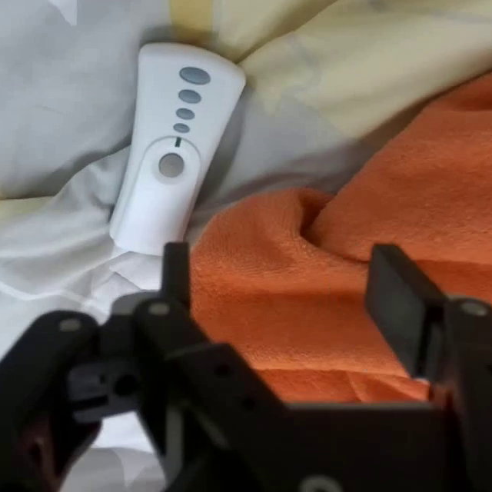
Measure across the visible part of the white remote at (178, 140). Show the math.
Actual size ≈ 12.9 cm
Edge pixels: (159, 255), (195, 47)
Size in pixels = sqrt((195 - 159)^2 + (255 - 47)^2) = 211 px
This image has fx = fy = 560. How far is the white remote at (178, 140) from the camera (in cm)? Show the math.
Depth = focal length * actual size / size in pixels = 560 * 12.9 / 211 = 34.2 cm
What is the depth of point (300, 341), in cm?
26.5
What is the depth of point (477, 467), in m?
0.07
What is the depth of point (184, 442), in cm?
10.1
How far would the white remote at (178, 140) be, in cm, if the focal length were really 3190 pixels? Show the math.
Depth = focal length * actual size / size in pixels = 3190 * 12.9 / 211 = 195.0 cm
